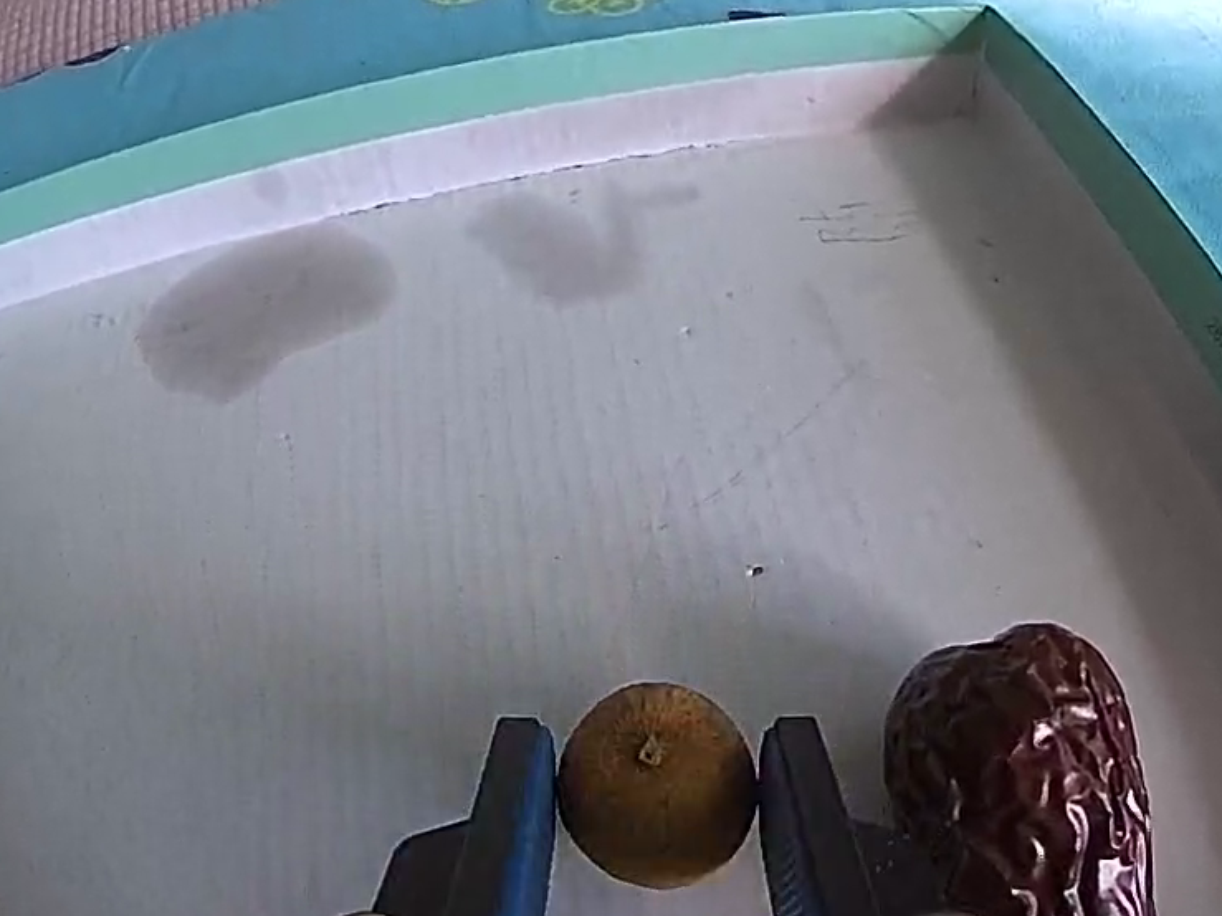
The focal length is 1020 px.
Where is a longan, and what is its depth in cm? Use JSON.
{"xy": [655, 809], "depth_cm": 11.6}
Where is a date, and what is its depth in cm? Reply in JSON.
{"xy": [1032, 801], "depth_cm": 10.6}
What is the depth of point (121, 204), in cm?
21.2
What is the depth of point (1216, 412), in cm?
15.9
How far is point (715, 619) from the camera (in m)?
0.157
